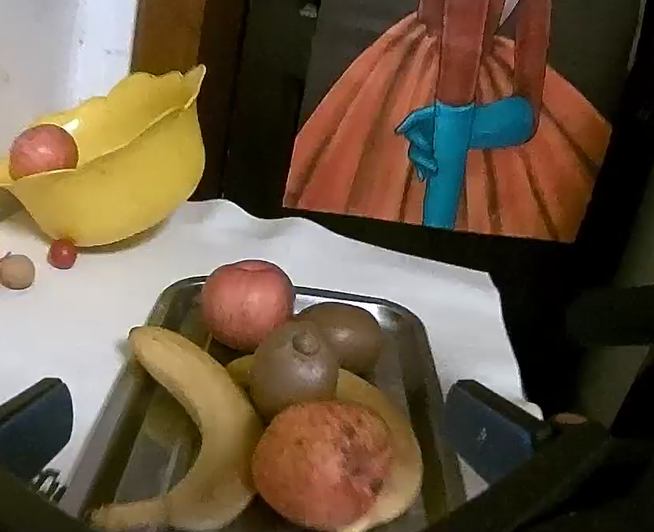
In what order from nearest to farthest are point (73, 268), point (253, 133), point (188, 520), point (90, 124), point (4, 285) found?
point (188, 520) < point (4, 285) < point (73, 268) < point (90, 124) < point (253, 133)

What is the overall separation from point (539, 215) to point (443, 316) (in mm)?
602

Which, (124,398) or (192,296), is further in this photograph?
(192,296)

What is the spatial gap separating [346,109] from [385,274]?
1.273ft

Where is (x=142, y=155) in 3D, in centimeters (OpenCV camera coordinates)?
(-13.9, -8.4, 42.2)

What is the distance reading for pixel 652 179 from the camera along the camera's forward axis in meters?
1.047

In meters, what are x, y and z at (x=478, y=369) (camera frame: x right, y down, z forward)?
(0.122, 0.082, 0.450)

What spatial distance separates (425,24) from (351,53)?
0.416ft

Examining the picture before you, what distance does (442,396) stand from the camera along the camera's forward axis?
1.232 ft

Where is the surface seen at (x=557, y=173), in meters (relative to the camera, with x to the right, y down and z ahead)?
(0.425, -0.163, 1.001)

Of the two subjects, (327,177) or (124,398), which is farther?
(327,177)

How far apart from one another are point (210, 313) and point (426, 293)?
9.53 inches

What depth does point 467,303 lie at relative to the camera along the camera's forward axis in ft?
1.816

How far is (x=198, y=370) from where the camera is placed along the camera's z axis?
0.324m

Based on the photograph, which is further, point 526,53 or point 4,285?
point 526,53

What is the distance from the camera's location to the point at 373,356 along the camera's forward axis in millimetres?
387

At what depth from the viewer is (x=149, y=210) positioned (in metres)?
0.461

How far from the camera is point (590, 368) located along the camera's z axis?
1209 millimetres

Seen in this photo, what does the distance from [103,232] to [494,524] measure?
17.37 inches

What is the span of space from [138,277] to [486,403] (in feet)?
1.305

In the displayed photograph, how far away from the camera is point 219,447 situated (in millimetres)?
278

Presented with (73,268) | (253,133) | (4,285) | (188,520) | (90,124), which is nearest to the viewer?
(188,520)

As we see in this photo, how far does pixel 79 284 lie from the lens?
435 millimetres
